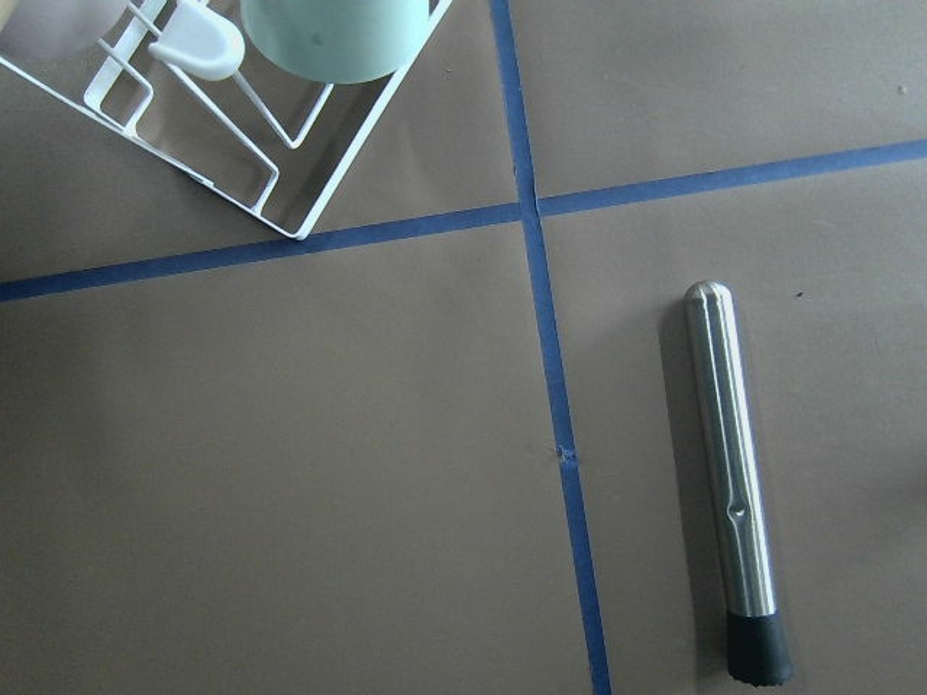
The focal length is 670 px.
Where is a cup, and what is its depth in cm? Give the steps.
Location: (339, 42)
Endpoints: (252, 41), (423, 41)
Span in the image = 423 - 252 = 171 px
True span: about 6.6 cm
Distance from the camera = focal length * true span / span in the image = 670 * 6.6 / 171 = 25.9 cm
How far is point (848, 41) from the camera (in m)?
0.356
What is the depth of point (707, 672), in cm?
36.7
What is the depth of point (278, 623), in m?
0.365
